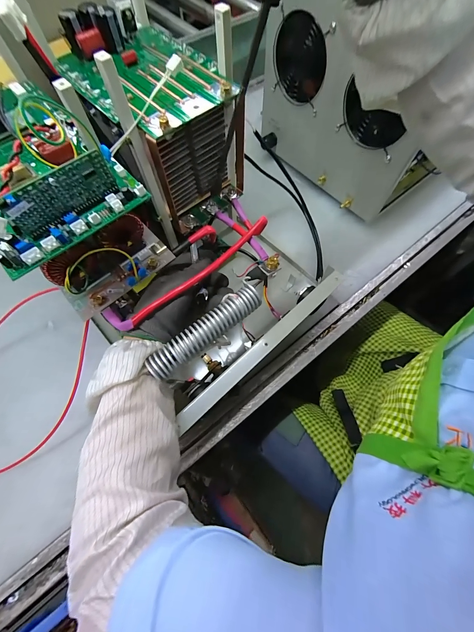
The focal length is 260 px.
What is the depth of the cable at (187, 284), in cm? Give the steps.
Opposite edges: (125, 332), (262, 216)
Real size ≈ 21.9 cm
Size in the image = √((262 − 125)² + (332 − 216)²) = 180 px
Distance = focal length × real size / size in the image = 260 × 21.9 / 180 = 31.6 cm
